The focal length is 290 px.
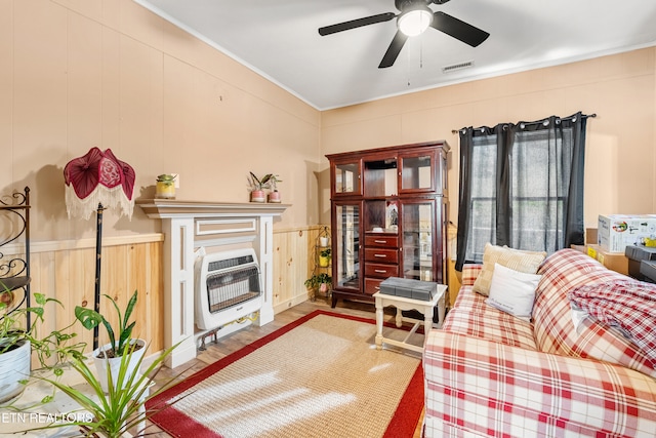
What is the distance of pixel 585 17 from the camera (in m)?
2.30

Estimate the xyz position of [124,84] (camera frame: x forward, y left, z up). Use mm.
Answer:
(2070, 1466, 968)

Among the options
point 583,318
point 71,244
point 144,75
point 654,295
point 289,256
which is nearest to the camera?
point 654,295

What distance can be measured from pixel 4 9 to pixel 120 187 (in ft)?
3.56

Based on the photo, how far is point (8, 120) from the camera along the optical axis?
5.23 ft

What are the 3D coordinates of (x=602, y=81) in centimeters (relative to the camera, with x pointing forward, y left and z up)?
(279, -266, 133)

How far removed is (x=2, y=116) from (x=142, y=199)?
813 mm

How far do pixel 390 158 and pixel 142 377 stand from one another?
3.02 m

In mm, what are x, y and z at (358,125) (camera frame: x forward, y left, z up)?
(4047, -426, 1314)

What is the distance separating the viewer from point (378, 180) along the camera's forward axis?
11.6 ft

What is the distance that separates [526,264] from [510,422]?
5.32 ft

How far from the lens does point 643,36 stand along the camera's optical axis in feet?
8.33

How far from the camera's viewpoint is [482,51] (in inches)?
111

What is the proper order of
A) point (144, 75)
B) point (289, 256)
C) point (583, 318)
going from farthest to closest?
point (289, 256), point (144, 75), point (583, 318)

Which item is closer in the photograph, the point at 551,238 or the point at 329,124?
the point at 551,238

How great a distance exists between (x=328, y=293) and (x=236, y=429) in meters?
2.39

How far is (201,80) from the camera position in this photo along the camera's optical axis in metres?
2.59

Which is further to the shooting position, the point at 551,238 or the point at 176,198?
the point at 551,238

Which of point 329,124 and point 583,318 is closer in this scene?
point 583,318

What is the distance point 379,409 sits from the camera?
1.77m

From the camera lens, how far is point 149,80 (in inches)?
87.1

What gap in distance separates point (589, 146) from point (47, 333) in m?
4.63

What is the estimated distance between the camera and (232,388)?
1.99m
